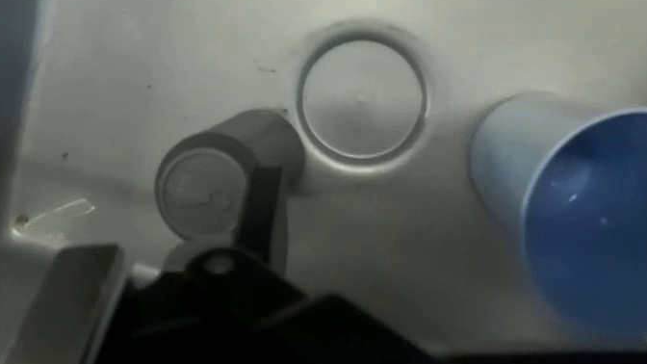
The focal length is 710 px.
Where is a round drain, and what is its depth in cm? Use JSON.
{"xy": [363, 88], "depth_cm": 21.9}
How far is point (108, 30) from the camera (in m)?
0.221
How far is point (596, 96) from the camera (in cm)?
21.4
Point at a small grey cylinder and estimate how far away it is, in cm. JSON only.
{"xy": [209, 163], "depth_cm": 16.5}
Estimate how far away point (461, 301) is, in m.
0.223
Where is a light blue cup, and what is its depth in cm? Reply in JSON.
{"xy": [603, 211], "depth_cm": 20.1}
